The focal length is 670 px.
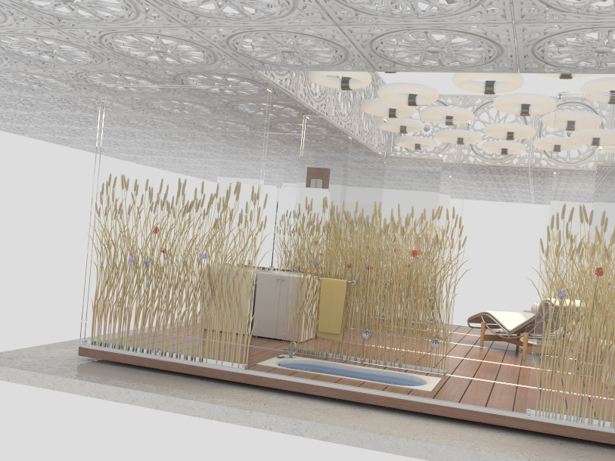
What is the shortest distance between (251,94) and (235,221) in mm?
1178

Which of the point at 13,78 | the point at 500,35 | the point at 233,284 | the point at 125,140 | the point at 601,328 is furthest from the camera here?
the point at 13,78

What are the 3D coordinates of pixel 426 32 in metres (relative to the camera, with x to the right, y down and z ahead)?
(0.85, -1.42, 4.84)

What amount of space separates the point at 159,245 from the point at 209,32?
2.16m

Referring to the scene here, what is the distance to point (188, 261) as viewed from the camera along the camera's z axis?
20.9 feet

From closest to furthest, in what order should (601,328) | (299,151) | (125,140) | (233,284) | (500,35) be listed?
1. (500,35)
2. (601,328)
3. (233,284)
4. (125,140)
5. (299,151)

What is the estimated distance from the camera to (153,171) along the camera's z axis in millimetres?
6539

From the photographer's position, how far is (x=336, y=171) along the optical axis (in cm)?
724

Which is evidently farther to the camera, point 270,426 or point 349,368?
point 349,368

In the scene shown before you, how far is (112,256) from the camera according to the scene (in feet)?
21.8

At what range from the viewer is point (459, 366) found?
7393mm

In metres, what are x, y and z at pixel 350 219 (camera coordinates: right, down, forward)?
(0.46, -0.12, 7.17)

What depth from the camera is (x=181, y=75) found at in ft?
22.5

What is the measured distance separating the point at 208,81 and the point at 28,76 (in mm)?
2222

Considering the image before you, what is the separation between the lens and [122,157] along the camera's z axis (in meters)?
6.66

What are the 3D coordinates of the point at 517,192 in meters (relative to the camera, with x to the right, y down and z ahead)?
(4.91, -0.89, 15.58)

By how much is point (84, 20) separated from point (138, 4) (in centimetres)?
77

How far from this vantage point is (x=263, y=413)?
5343 mm

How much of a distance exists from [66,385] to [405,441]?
3048 millimetres

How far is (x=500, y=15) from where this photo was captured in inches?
170

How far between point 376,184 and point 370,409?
244 centimetres

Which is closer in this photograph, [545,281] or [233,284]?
[545,281]

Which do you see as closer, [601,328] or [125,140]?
[601,328]
